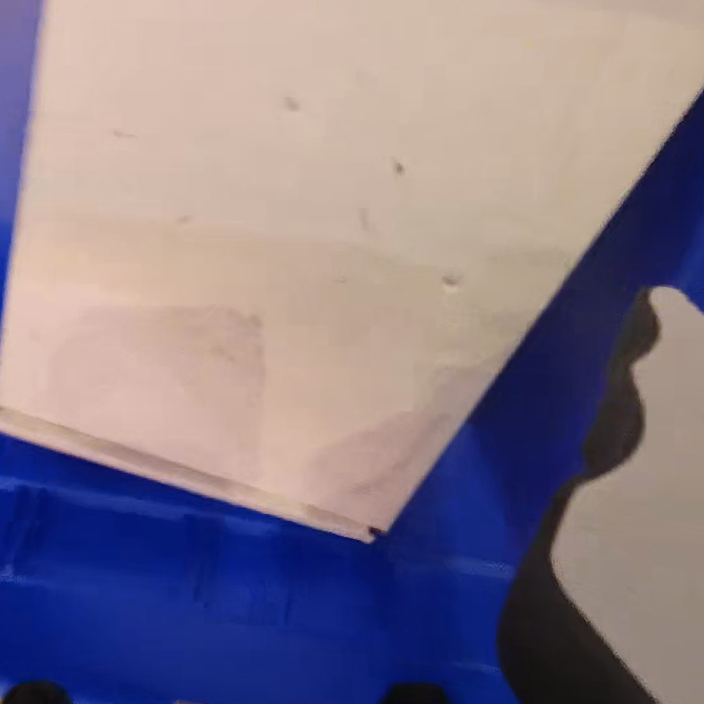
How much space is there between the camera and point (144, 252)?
0.141 meters

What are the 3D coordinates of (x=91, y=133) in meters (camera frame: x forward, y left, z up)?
(0.125, 0.049, 0.041)

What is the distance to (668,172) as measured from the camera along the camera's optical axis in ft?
0.498

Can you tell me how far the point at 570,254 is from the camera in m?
0.142

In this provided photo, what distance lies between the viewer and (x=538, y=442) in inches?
7.83

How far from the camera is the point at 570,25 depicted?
0.117 meters

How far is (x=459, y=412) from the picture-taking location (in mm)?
167

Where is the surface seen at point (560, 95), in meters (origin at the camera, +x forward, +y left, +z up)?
(0.124, -0.033, 0.043)

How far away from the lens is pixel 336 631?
0.613 ft

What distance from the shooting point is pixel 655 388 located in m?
0.100

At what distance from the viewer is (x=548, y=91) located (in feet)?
0.406
